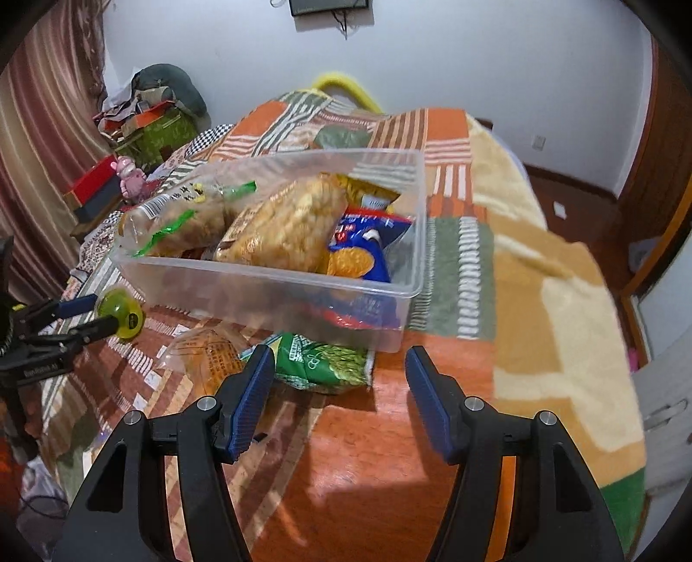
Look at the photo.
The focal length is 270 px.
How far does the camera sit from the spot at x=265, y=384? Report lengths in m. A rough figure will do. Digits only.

0.10

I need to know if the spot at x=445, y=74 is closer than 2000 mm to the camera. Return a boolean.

true

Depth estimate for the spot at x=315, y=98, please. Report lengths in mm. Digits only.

675

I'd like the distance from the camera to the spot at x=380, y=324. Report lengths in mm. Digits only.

147

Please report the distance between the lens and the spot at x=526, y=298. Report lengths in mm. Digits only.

171

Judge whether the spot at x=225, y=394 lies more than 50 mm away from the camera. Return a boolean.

true

